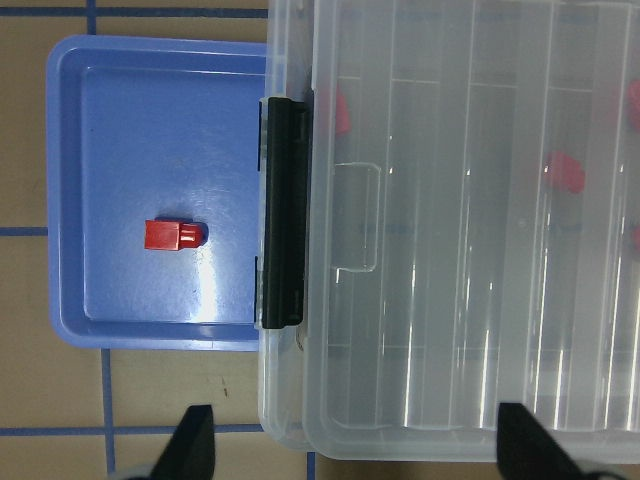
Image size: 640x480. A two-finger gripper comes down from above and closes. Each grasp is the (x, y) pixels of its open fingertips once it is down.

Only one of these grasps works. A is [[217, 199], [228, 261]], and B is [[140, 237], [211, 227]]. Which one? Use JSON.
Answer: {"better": "B", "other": "misses"}

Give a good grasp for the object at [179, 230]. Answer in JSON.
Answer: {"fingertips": [[176, 257], [178, 211]]}

